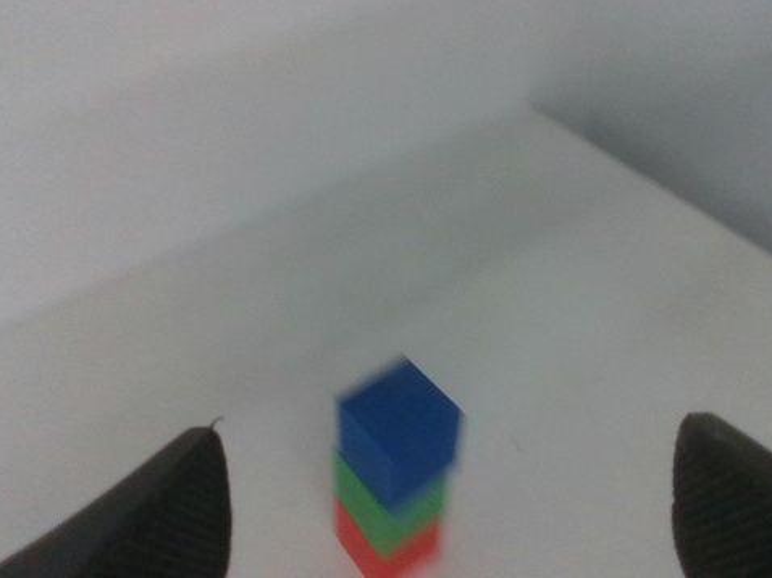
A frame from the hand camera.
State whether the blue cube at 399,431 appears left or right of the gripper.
Aligning the TCP with the blue cube at 399,431 requires a shift to the left.
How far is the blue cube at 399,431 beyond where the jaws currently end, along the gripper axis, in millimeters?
Only counting the approach direction, the blue cube at 399,431 is forward of the fingertip plane by 237 mm.
